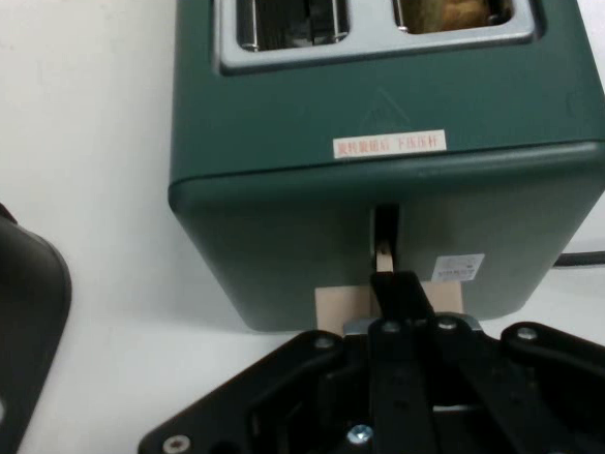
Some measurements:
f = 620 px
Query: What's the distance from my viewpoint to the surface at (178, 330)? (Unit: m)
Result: 0.301 metres, roughly.
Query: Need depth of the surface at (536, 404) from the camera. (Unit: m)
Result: I'd estimate 0.110 metres.
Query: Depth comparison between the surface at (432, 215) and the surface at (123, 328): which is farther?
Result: My answer is the surface at (123, 328).
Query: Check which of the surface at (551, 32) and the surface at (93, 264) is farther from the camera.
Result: The surface at (93, 264) is the more distant one.
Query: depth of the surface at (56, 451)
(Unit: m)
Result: 0.283 metres, roughly.
